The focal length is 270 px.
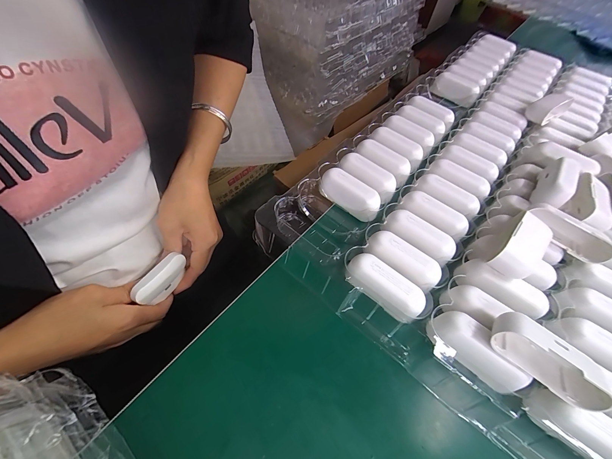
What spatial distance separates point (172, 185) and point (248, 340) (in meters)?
0.198

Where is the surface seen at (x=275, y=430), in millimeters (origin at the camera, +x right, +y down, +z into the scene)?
(-19, 127, 170)

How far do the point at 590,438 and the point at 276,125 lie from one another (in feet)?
2.234

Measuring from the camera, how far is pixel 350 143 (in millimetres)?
289

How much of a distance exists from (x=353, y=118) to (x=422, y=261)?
983 mm

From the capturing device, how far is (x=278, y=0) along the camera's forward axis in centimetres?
72.2

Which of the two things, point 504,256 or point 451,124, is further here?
point 451,124

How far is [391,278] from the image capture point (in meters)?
0.203

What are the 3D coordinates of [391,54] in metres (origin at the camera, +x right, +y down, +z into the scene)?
(0.306, -0.631, 0.968)

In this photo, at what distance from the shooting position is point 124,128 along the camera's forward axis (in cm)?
20.3

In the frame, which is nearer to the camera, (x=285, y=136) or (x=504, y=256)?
(x=504, y=256)

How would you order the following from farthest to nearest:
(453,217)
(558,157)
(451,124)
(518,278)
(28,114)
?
(451,124) > (558,157) > (453,217) > (518,278) > (28,114)

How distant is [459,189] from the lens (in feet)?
0.852

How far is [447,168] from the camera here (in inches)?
10.87

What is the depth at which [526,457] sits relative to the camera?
0.169m

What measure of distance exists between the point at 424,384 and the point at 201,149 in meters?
0.316

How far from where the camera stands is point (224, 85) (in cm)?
33.6

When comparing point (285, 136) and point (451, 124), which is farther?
point (285, 136)

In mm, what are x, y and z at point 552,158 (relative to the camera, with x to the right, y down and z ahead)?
(249, -72, 271)

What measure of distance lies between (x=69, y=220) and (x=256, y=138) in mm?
449

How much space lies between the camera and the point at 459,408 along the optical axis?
0.588ft

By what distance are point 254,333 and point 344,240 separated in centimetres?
11.2

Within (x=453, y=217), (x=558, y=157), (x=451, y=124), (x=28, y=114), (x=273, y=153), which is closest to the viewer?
(x=28, y=114)
